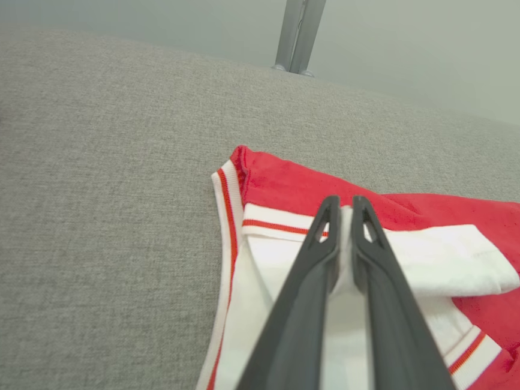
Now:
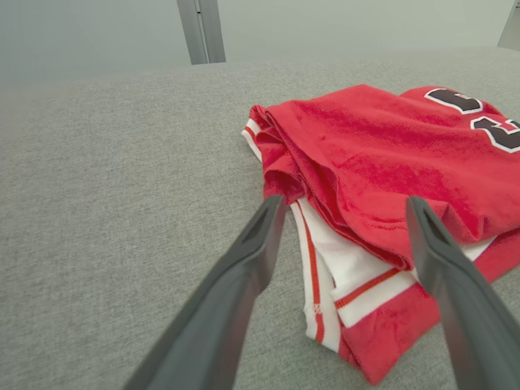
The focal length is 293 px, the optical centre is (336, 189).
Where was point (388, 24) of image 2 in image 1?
[467, 76]
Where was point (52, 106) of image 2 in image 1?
[179, 79]
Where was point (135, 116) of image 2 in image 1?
[266, 124]
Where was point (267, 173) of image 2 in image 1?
moved
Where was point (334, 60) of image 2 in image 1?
[438, 112]
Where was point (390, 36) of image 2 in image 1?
[464, 87]
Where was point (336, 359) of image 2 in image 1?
out of view
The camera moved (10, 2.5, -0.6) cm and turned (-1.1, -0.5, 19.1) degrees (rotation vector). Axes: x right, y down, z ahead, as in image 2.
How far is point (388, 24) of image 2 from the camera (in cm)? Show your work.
In image 1: (467, 76)
Lens distortion: small
Corrected for the turn = (467, 76) rotated by (1.1, 0.5, -19.1) degrees = (425, 32)
Disparity in x = 425 - 388 = 37 px
Pixels from centre = 425 - 336 = 89 px
Depth = (focal length * move right - pixels from centre * move ahead) / disparity = (293 * 10 - 89 * (-0.6)) / 37 = (2930 - (-53.4)) / 37 = 2983.4 / 37 = 80.6 cm
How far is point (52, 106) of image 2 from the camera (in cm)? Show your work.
In image 1: (179, 79)
Lens distortion: too large to triangulate
Depth: about 25.4 cm
